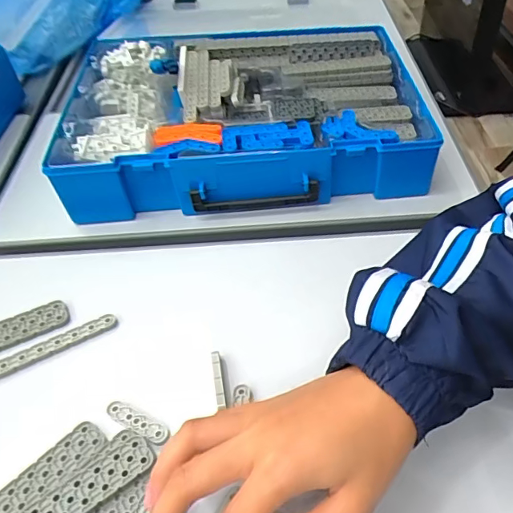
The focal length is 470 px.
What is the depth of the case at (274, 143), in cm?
52.0
